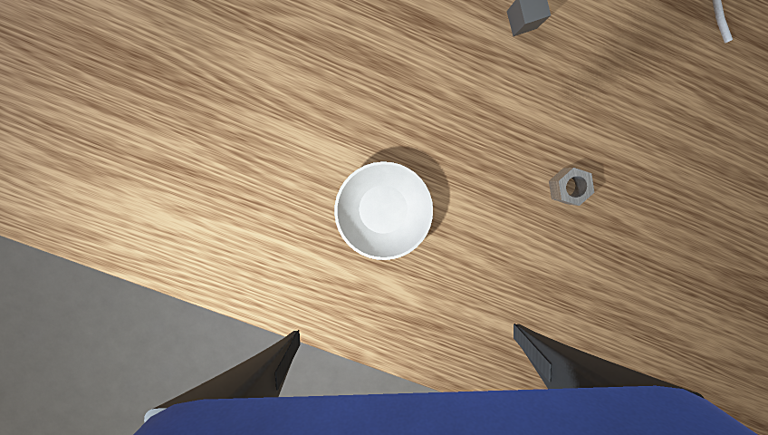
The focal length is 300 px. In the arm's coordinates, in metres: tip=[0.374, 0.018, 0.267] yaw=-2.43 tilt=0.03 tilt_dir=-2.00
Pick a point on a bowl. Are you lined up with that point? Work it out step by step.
Bowl: pixel (383, 210)
Where the gripper would land: (388, 246)
Gap right in the picture ≈ -0.004 m
Gap up in the picture ≈ 0.041 m
Picture right, in the arm's axes = (cos(yaw), sin(yaw)) = (cos(-2.43), sin(-2.43)) = (-0.757, -0.653)
Picture up, in the arm's axes = (-sin(yaw), cos(yaw)) = (0.653, -0.757)
Move = gap right * picture right + gap up * picture up = -0.004 * (-0.757, -0.653) + 0.041 * (0.653, -0.757) = (0.030, -0.028) m
Goal = tip + move = (0.374, 0.018) + (0.030, -0.028) = (0.404, -0.010) m
Distance to move = sqrt(0.030^2 + (-0.028)^2) = 0.041 m
Lined up (within 0.02 m)? 0.041 >= 0.02, so no
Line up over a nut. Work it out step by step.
Nut: pixel (580, 189)
Where the gripper would land: (388, 246)
Gap right in the picture ≈ 0.226 m
Gap up in the picture ≈ 0.059 m
Picture right, in the arm's axes = (cos(yaw), sin(yaw)) = (cos(-2.43), sin(-2.43)) = (-0.757, -0.653)
Picture up, in the arm's axes = (-sin(yaw), cos(yaw)) = (0.653, -0.757)
Move = gap right * picture right + gap up * picture up = 0.226 * (-0.757, -0.653) + 0.059 * (0.653, -0.757) = (-0.133, -0.192) m
Goal = tip + move = (0.374, 0.018) + (-0.133, -0.192) = (0.241, -0.174) m
Distance to move = sqrt((-0.133)^2 + (-0.192)^2) = 0.234 m
Already lined up (within 0.02 m)? 0.234 >= 0.02, so no
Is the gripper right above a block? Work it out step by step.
Block: pixel (527, 15)
Where the gripper would land: (388, 246)
Gap right in the picture ≈ 0.150 m
Gap up in the picture ≈ 0.241 m
Picture right, in the arm's axes = (cos(yaw), sin(yaw)) = (cos(-2.43), sin(-2.43)) = (-0.757, -0.653)
Picture up, in the arm's axes = (-sin(yaw), cos(yaw)) = (0.653, -0.757)
Move = gap right * picture right + gap up * picture up = 0.150 * (-0.757, -0.653) + 0.241 * (0.653, -0.757) = (0.044, -0.280) m
Goal = tip + move = (0.374, 0.018) + (0.044, -0.280) = (0.418, -0.262) m
Distance to move = sqrt(0.044^2 + (-0.280)^2) = 0.283 m
Lined up (within 0.02 m)? 0.283 >= 0.02, so no
